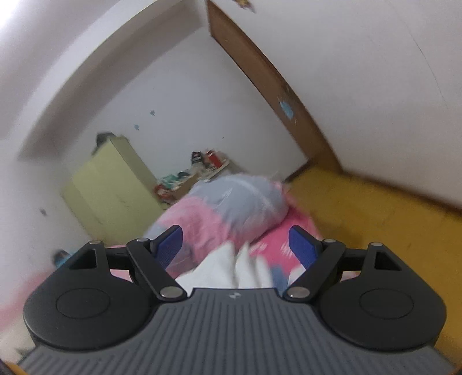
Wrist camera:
Tell me if the grey garment at pixel [249, 203] is wider than 30 centimetres.
Answer:
no
